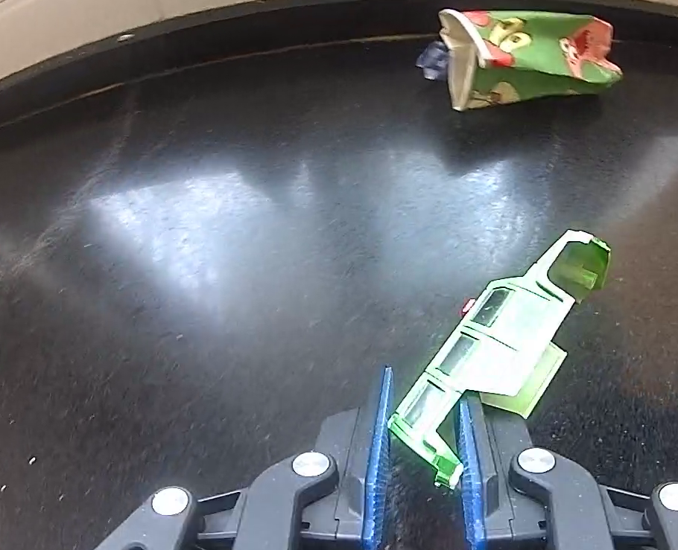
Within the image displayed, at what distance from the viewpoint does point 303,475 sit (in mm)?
77

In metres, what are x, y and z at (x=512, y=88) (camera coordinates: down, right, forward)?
(-0.119, 0.107, 0.257)

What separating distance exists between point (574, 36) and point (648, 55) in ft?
0.435

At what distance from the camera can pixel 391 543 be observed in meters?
0.191

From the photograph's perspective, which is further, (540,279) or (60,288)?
(60,288)

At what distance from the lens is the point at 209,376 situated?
232 mm

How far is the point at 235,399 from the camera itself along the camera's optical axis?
0.226 metres

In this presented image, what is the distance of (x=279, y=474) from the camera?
7.7 cm

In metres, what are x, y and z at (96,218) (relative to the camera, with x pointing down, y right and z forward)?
(-0.036, -0.167, 0.279)

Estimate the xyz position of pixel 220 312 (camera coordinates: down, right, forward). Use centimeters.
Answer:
(2.0, -6.6, 24.5)

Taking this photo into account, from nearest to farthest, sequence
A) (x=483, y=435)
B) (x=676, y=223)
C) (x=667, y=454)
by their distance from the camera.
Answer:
(x=483, y=435) → (x=667, y=454) → (x=676, y=223)

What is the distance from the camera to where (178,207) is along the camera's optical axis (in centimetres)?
27.5

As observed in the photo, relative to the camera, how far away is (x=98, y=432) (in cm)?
22.3

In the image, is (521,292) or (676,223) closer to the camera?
(521,292)

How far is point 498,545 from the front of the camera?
0.201 ft

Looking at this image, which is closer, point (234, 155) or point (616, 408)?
point (616, 408)

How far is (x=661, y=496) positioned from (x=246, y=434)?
19.5 cm

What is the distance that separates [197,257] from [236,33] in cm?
17.8

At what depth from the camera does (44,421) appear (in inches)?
8.95

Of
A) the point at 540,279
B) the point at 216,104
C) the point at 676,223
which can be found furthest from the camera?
the point at 216,104

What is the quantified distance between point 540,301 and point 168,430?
199 millimetres

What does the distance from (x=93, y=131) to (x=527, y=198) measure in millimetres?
323

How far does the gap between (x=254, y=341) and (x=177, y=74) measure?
0.231 meters
